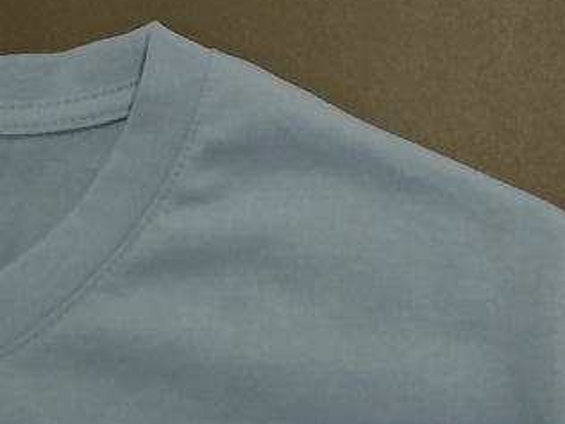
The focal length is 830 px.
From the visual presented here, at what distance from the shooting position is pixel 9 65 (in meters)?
0.227

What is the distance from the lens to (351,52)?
0.236 meters

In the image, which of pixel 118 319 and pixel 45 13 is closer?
pixel 118 319

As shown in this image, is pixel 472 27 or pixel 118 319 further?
pixel 472 27

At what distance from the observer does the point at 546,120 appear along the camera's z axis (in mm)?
235

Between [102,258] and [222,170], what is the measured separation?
40 mm

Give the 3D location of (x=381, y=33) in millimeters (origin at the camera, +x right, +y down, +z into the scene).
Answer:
(29, -52, 239)

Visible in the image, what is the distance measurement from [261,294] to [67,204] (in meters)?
0.057

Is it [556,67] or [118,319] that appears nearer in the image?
[118,319]

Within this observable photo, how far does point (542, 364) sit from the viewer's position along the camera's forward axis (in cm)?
21.6

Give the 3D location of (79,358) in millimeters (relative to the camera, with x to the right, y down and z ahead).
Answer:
(-51, 37, 207)

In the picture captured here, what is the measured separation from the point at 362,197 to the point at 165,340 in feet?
0.211

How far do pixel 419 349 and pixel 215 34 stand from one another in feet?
0.338

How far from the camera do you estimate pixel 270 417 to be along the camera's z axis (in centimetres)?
20.7

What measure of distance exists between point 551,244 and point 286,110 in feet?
0.259

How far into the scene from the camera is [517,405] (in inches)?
8.39

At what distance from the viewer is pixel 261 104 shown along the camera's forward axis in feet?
0.753

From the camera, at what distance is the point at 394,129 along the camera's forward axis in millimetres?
231

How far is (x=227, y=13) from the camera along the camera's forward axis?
9.32 inches

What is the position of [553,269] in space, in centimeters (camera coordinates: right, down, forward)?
(7.1, 1.5, 22.3)

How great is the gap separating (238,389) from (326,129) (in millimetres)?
74
